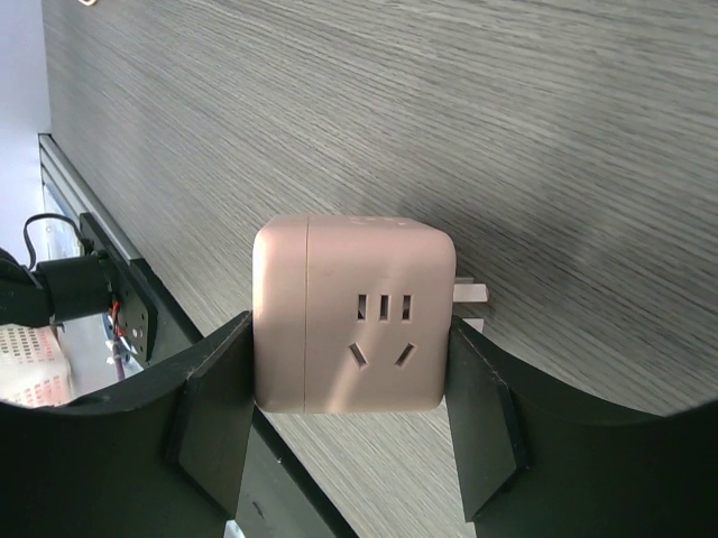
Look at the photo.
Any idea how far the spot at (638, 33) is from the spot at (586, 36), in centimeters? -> approx. 1.3cm
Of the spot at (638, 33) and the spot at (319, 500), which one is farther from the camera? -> the spot at (319, 500)
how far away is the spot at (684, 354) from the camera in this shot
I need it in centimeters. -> approx. 12.0cm
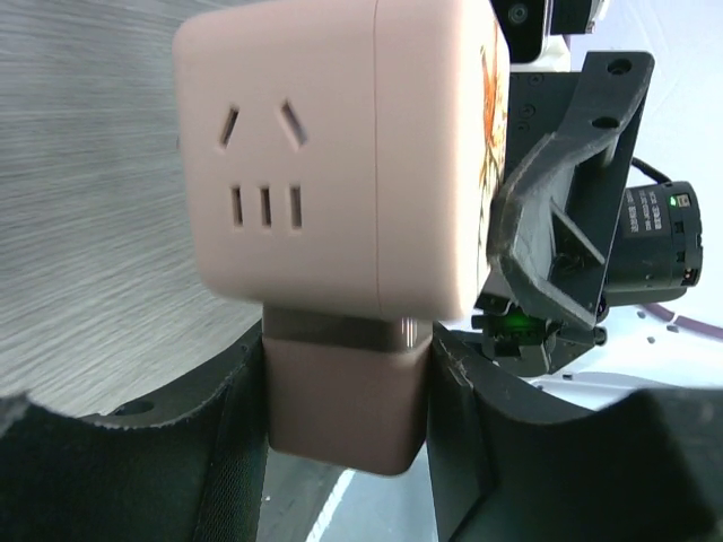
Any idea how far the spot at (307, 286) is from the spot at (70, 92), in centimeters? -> approx. 19.9cm
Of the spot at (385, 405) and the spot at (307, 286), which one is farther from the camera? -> the spot at (385, 405)
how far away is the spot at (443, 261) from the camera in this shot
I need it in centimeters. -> approx. 7.5cm
